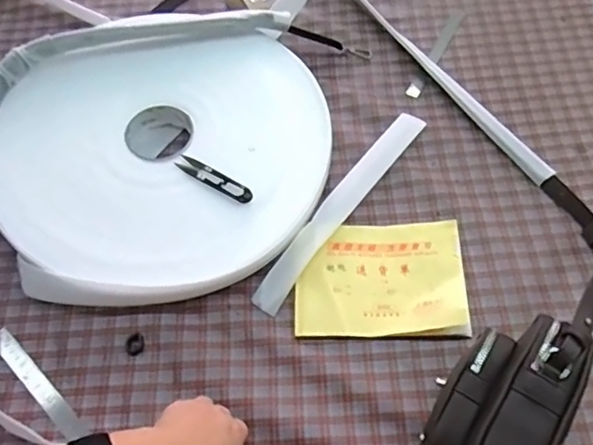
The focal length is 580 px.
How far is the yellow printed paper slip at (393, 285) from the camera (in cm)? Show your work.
Edge pixels: (295, 284), (465, 282)
Real size ≈ 17.9 cm
Size in pixels = sqrt((465 - 295)^2 + (284 - 282)^2) = 170 px
Depth = focal length * real size / size in pixels = 580 * 17.9 / 170 = 61.1 cm
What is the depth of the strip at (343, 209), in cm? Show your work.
Edge pixels: (413, 115), (259, 308)
Real size ≈ 27.7 cm
Size in pixels = sqrt((413 - 259)^2 + (308 - 115)^2) = 247 px
Depth = focal length * real size / size in pixels = 580 * 27.7 / 247 = 65.0 cm
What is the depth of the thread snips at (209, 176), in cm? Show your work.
Edge pixels: (176, 162), (249, 201)
Real size ≈ 9.2 cm
Size in pixels = sqrt((249 - 176)^2 + (201 - 162)^2) = 83 px
Depth = focal length * real size / size in pixels = 580 * 9.2 / 83 = 64.3 cm
